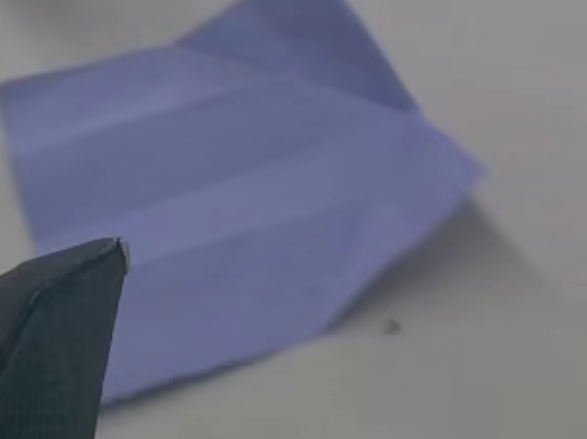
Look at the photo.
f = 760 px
Prompt: Relative to the camera, is the point at (233, 409) farther off than the point at (30, 436)? Return a boolean.
Response: true

Prompt: I want the depth gap: how far behind the point at (326, 323) is the point at (45, 101)? (Unit: m) Answer in a sentence.
Response: The additional distance from the camera to the point at (45, 101), beyond the point at (326, 323), is 0.071 m.

Prompt: What's the distance between the point at (233, 409) and the point at (45, 101)? (Unit: m) Answer in a sentence.
Response: The straight-line distance between the point at (233, 409) and the point at (45, 101) is 0.143 m.

Prompt: quick q: the point at (266, 134) under 0.33 m from the cam? Return a boolean.
Response: true

Prompt: How far is the point at (31, 337) from me, looking through this camera? (Unit: m) Answer in a sentence.
Response: From where the picture was taken, the point at (31, 337) is about 0.073 m away.

